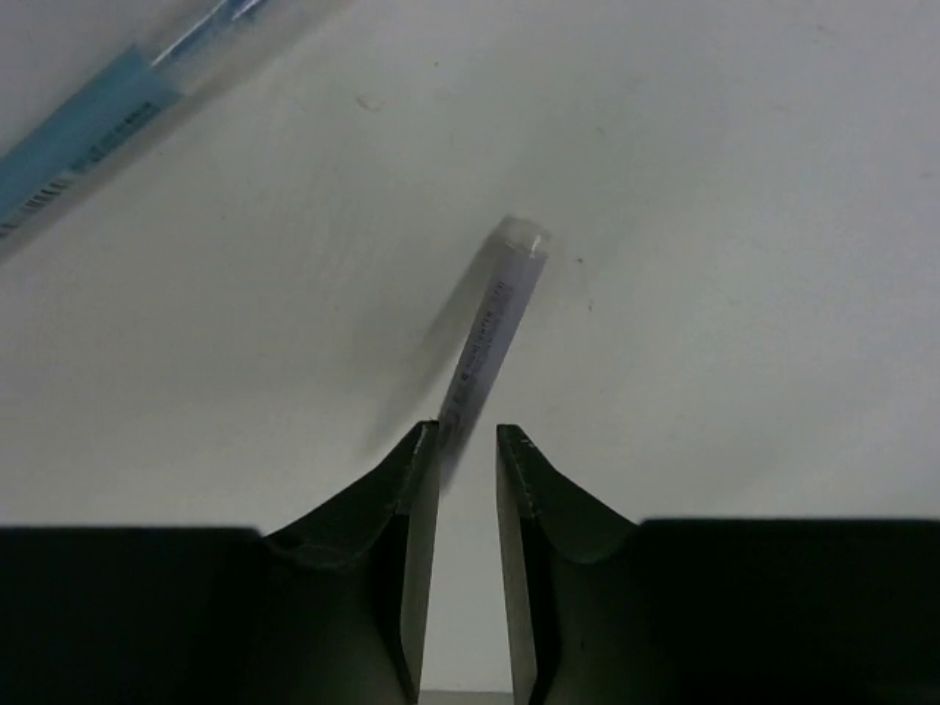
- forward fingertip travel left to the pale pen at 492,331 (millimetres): 16
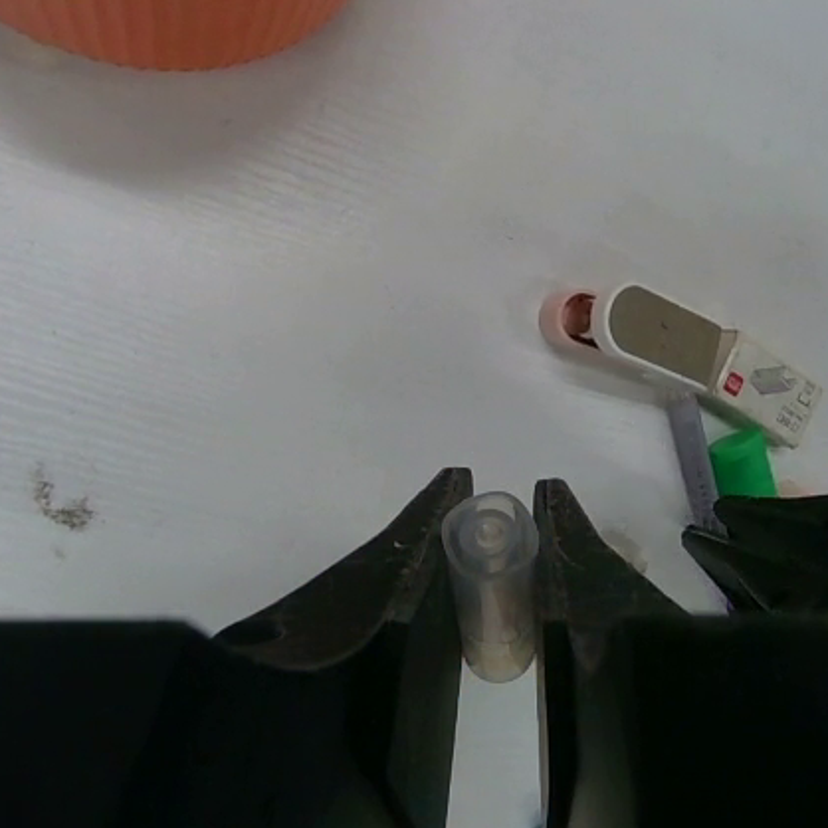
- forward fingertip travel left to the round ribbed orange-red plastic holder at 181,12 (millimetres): 95
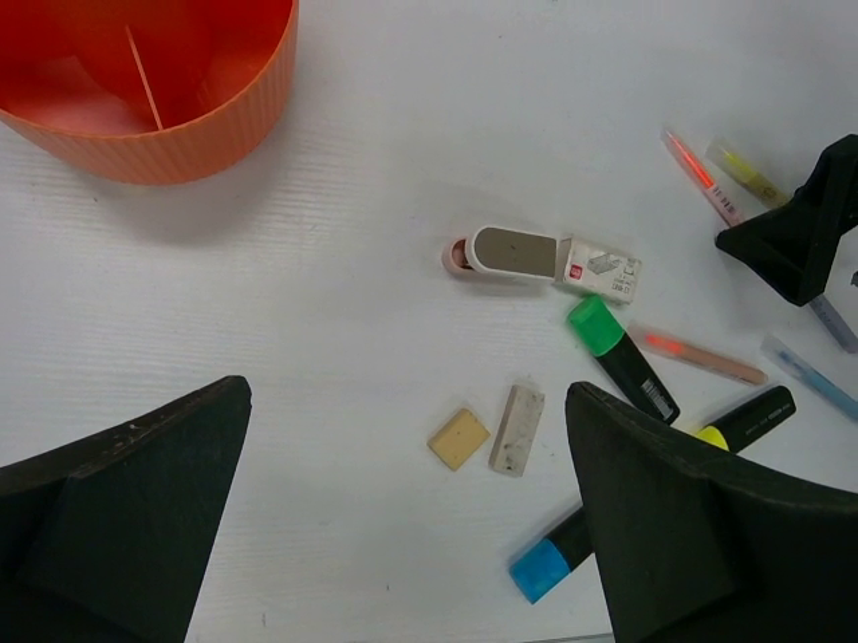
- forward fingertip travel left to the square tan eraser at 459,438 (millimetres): 67
